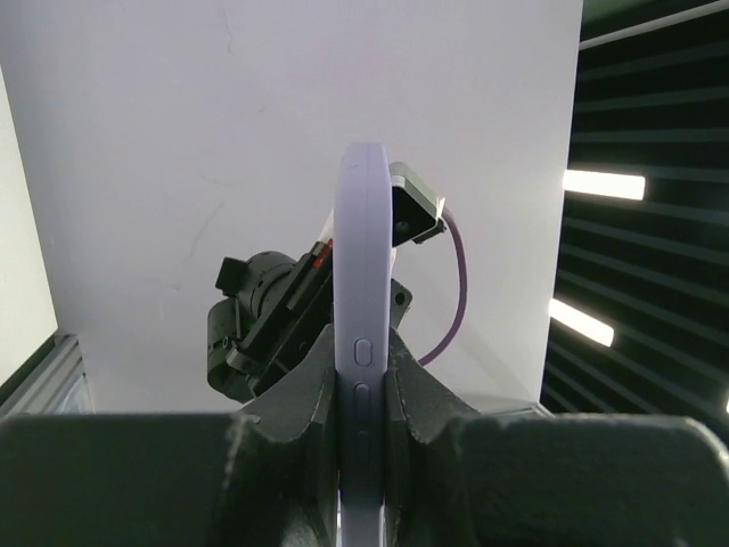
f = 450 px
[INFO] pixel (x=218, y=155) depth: 72.0 cm
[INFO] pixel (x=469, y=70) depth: 77.8 cm
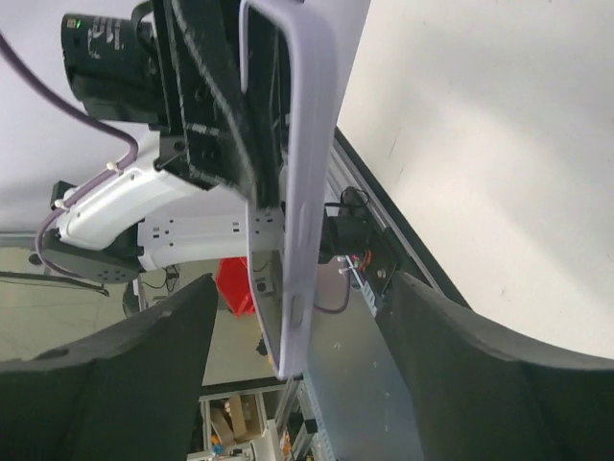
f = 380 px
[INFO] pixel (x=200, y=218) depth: 51.3 cm
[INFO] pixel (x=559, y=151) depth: 30.4 cm
